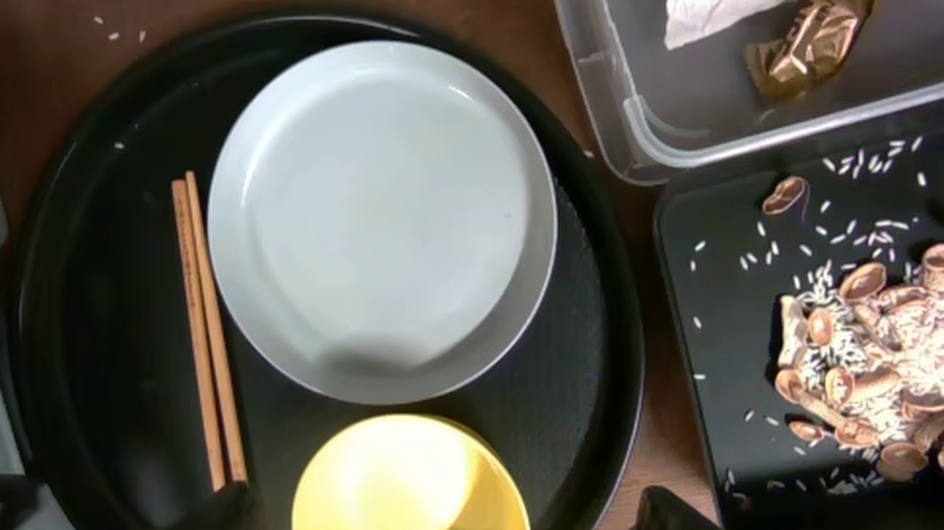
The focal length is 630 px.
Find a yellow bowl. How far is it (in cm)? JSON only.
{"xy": [412, 527], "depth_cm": 35.0}
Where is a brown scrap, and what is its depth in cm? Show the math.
Position in the image: (791, 189)
Opposite edges: (766, 214), (801, 178)
Size in pixels = √((801 − 766)² + (214 − 178)²) = 50 px
True size ≈ 2.4 cm
Distance = focal length × true size ÷ size in pixels = 630 × 2.4 ÷ 50 = 30.2 cm
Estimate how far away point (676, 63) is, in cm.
30.9
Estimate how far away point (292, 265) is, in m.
0.354
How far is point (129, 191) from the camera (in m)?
0.370
